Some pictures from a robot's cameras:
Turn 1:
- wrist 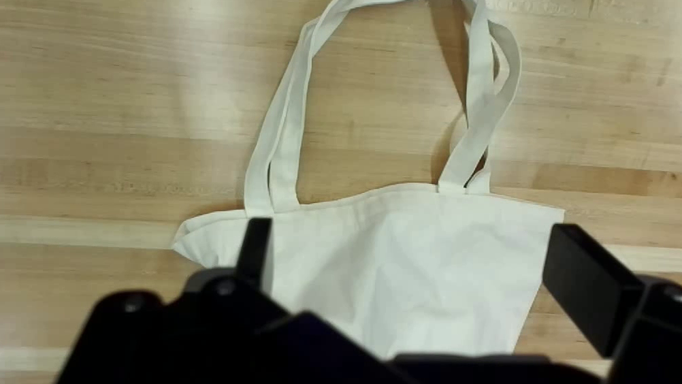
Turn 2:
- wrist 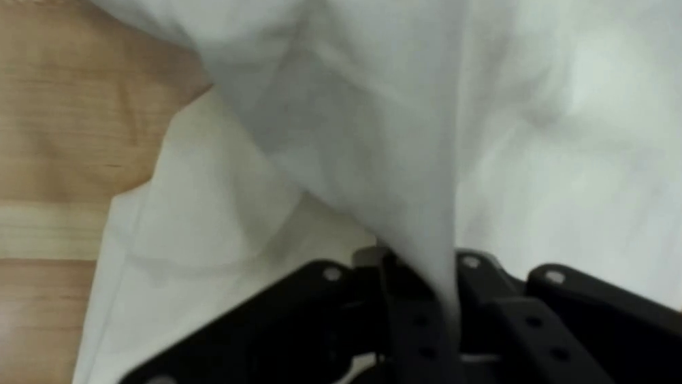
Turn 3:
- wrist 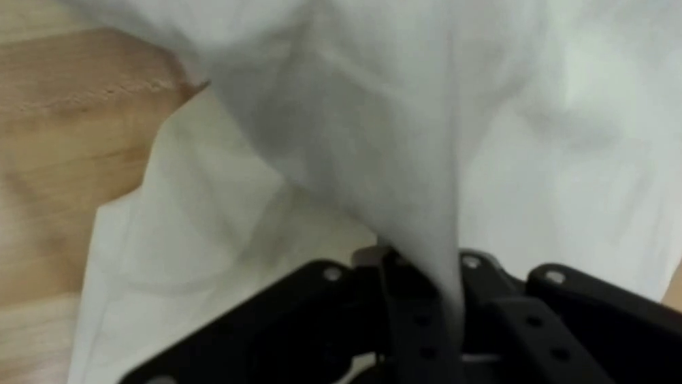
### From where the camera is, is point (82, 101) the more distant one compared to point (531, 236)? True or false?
False

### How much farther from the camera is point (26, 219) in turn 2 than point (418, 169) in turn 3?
7.9 centimeters

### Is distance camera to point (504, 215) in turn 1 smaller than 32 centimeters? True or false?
False

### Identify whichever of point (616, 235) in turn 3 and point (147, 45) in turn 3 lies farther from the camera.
Point (616, 235) in turn 3

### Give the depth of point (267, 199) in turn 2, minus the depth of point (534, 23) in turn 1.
-22.8 centimeters

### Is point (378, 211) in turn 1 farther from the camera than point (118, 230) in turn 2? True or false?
True

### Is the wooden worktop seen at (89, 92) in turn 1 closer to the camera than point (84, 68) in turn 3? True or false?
False

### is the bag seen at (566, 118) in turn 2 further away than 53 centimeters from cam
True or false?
False

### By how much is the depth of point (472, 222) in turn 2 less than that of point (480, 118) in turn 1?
22.7 centimeters

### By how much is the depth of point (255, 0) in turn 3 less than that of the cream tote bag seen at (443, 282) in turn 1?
30.0 centimeters

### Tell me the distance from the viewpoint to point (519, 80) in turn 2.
20.4 centimeters

